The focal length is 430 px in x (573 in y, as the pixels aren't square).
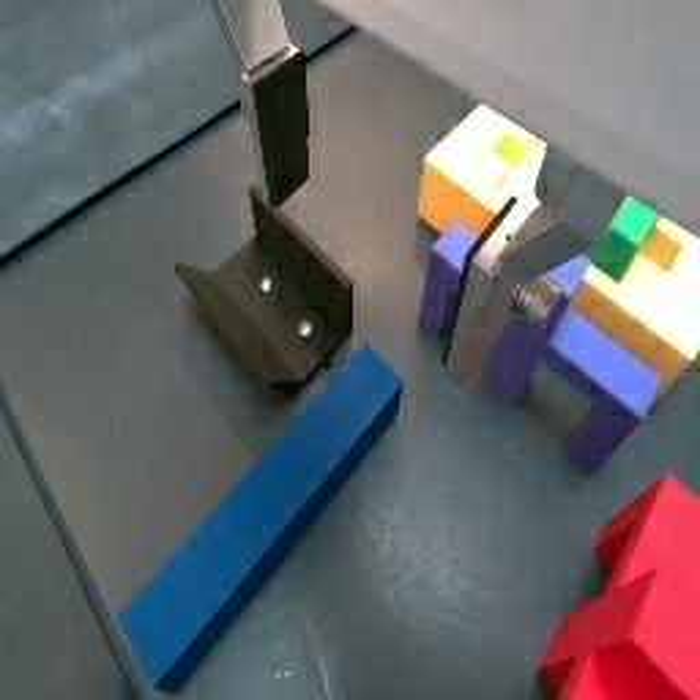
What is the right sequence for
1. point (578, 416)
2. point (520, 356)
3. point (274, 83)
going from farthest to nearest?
point (578, 416) > point (520, 356) > point (274, 83)

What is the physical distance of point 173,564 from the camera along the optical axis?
0.25 m

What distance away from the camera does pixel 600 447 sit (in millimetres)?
286

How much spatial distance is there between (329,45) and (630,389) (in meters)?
0.48

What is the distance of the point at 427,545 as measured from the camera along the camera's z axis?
28.7 cm

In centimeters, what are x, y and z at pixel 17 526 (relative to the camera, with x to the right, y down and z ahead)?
(-20.9, 8.5, 27.2)

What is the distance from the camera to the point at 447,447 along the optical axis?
318 mm

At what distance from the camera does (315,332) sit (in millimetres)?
353

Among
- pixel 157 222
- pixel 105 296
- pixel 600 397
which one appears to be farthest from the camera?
pixel 157 222

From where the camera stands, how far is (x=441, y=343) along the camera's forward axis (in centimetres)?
35.7

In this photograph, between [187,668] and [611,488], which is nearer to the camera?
[187,668]

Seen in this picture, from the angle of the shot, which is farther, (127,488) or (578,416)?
(578,416)

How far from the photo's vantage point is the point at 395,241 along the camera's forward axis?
40.7 cm

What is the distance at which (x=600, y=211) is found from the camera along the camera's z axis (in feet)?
0.27

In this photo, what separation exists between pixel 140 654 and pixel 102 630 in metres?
0.05

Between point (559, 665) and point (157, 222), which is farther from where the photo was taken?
point (157, 222)

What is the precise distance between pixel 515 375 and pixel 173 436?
256mm

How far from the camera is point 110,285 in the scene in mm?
383

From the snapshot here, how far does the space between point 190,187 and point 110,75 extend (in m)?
0.12

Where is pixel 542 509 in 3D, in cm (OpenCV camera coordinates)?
(14.0, 8.4, 29.7)

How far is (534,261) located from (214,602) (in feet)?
0.71

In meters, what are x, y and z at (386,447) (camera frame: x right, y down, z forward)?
(0.033, 0.054, 0.317)

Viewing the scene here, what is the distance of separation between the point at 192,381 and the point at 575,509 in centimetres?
29.4
